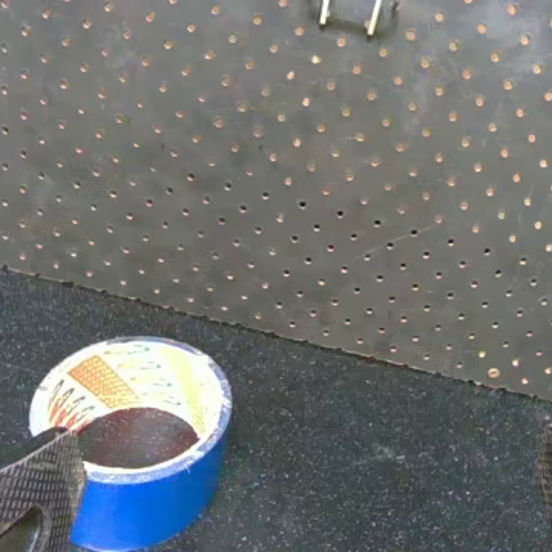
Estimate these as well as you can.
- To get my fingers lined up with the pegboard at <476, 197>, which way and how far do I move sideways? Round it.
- I'd say 0.10 m right.
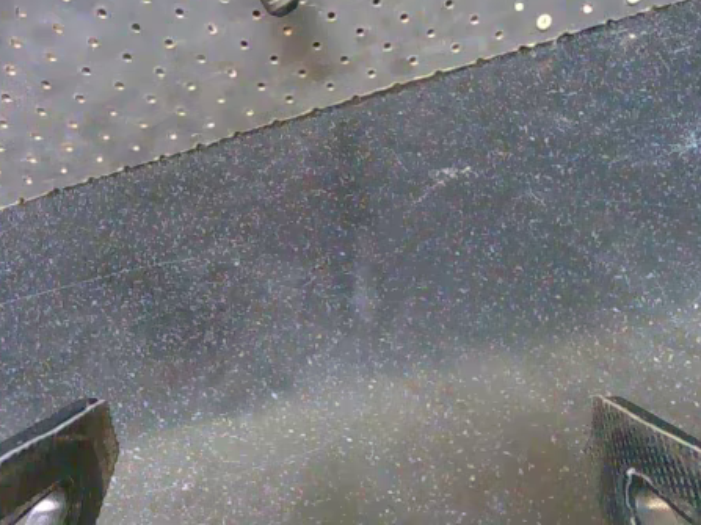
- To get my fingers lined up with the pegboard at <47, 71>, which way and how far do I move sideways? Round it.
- I'd say 0.18 m left.
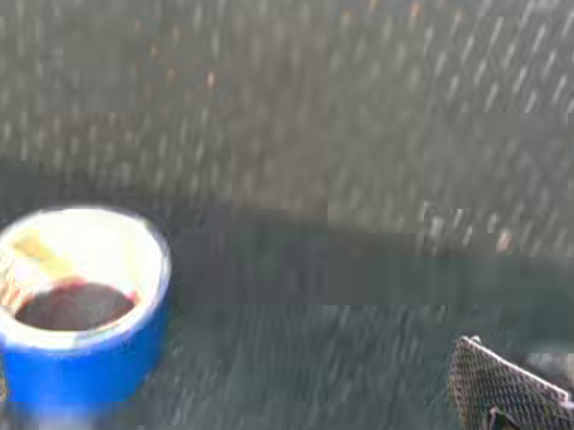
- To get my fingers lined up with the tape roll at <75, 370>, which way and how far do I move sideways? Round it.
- I'd say 0.07 m left.
